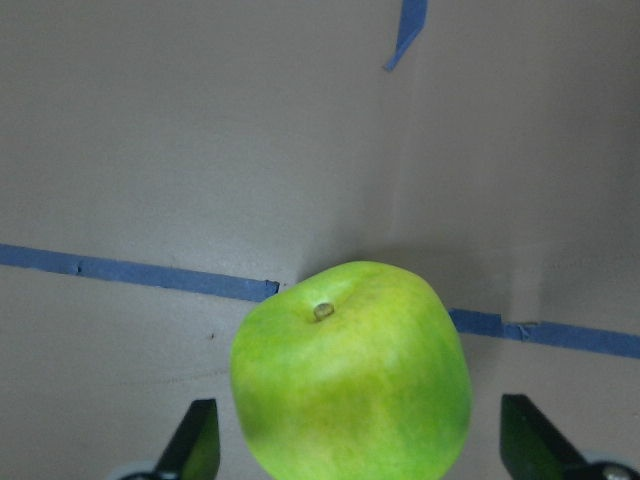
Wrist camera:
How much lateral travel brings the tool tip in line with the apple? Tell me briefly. 3mm to the left, approximately.
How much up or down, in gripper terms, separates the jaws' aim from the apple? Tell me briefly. 22mm up in the tool frame.
